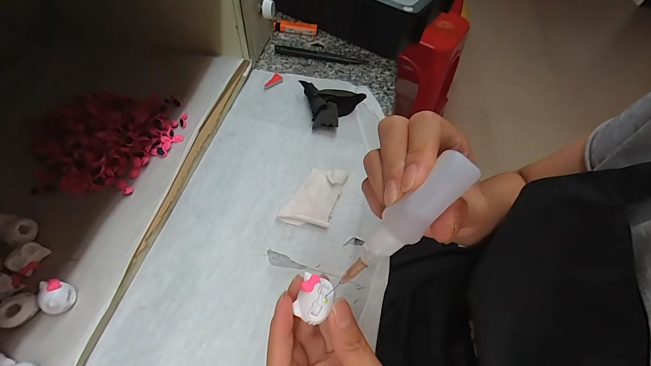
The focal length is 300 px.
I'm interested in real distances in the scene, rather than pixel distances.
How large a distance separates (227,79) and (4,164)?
0.255 meters

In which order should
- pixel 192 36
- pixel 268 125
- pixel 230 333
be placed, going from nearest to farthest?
pixel 230 333
pixel 268 125
pixel 192 36

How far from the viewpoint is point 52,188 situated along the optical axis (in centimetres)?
30.3

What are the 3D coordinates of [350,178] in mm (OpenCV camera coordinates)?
(29, -6, 352)

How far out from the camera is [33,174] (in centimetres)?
31.1

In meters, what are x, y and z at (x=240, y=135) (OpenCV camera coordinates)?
(-0.110, -0.062, 0.387)

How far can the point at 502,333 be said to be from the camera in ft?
0.732

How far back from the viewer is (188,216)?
1.025ft

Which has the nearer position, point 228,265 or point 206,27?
point 228,265

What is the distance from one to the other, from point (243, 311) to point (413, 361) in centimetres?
20.0

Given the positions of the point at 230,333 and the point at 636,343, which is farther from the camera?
the point at 230,333

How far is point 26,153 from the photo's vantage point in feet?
1.058

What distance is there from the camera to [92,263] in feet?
0.870

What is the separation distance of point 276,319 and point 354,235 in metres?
0.163

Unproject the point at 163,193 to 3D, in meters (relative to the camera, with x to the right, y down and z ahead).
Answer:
(-0.168, 0.011, 0.311)

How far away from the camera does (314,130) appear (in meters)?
0.393

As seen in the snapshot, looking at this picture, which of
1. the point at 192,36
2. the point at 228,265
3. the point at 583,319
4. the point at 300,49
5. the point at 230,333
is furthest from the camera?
the point at 300,49

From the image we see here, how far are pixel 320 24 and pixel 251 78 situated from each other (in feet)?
0.641

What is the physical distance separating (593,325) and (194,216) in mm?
328

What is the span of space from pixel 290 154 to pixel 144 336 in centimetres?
23.0

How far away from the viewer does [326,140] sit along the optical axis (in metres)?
0.390

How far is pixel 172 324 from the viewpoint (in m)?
0.252

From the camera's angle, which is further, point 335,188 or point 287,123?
point 287,123
